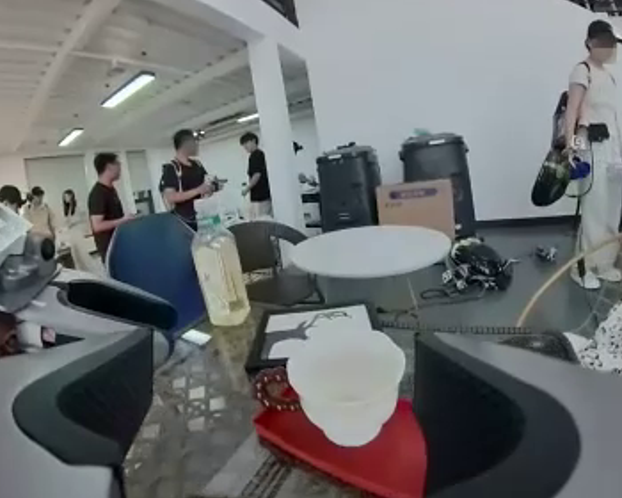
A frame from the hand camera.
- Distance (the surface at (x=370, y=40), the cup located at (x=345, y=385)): 350.2 cm.
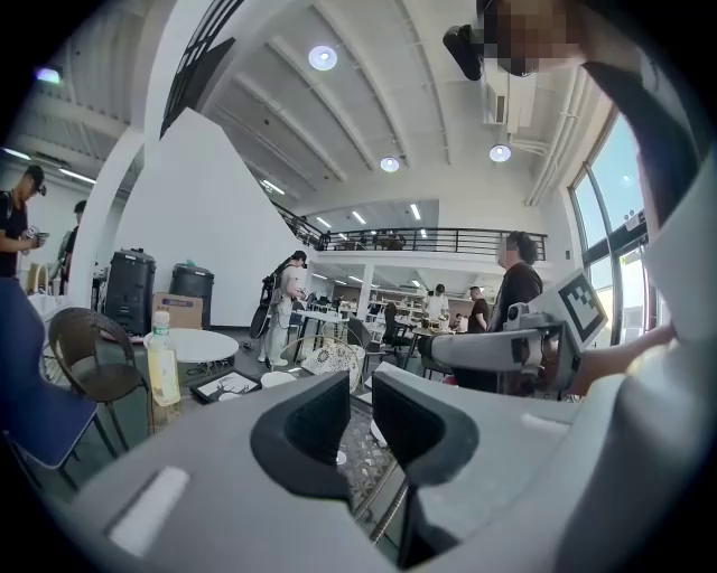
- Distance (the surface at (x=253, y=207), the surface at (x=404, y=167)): 523.1 cm.
